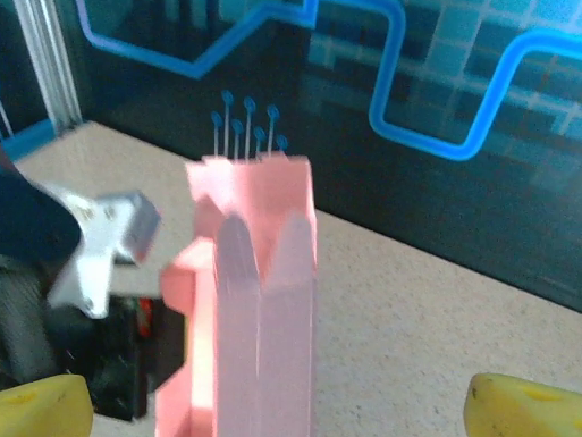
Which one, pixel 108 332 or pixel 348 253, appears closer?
pixel 108 332

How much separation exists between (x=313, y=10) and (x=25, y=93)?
1.688ft

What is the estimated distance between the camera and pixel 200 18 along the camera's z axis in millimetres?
580

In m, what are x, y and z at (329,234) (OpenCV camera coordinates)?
(0.053, 0.022, 0.619)

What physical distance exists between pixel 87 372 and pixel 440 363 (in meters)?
0.377

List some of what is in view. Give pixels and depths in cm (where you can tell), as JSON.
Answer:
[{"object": "paper box", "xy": [252, 342]}, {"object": "dark wall panel", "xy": [450, 81], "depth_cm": 48.5}]

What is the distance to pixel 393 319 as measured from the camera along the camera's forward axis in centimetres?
51.9

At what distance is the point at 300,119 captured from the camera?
595 mm

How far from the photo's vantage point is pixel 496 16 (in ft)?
1.429

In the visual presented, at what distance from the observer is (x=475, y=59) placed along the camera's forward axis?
463 mm

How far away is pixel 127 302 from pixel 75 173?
1.625 ft

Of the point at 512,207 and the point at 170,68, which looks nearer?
the point at 512,207

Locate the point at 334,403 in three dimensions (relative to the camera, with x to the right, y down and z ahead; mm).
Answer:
(42, 183, 434)

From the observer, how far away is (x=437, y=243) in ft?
1.969

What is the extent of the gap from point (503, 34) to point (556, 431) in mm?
460

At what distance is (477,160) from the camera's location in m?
0.517

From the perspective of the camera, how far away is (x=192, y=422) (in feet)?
1.086

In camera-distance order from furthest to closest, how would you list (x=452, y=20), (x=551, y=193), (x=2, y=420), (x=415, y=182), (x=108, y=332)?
(x=415, y=182), (x=551, y=193), (x=452, y=20), (x=108, y=332), (x=2, y=420)
